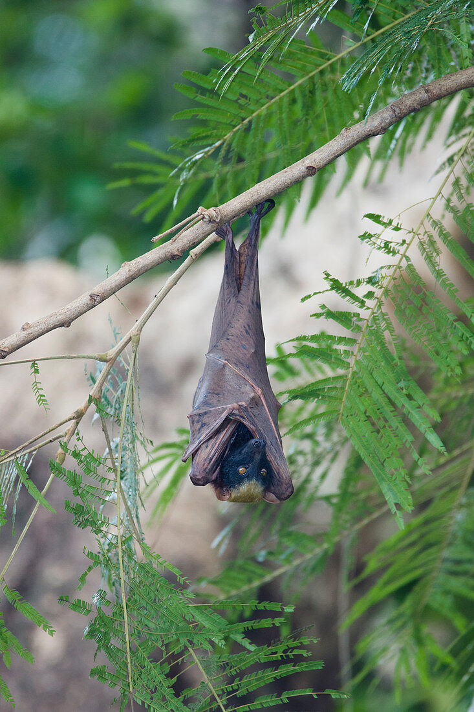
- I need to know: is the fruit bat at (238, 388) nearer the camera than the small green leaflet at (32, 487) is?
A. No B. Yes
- A
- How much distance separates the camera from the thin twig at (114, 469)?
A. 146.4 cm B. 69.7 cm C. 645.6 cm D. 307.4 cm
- B
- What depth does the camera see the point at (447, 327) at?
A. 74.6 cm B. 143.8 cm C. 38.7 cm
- A
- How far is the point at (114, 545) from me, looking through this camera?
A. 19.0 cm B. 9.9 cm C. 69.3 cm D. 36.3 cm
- C
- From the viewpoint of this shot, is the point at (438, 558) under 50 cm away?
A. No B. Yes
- A
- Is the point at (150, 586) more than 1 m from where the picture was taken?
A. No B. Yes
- A
